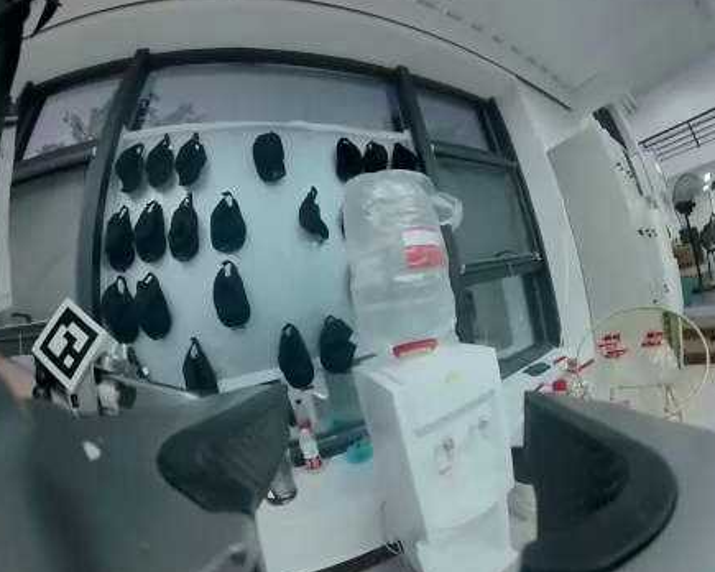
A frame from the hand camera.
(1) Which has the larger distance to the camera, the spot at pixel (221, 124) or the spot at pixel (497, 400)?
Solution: spot at pixel (221, 124)
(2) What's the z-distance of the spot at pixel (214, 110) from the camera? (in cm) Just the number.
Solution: 109.1
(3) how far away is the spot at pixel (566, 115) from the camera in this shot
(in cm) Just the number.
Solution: 165.2
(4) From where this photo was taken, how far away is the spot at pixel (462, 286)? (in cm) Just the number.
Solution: 126.1
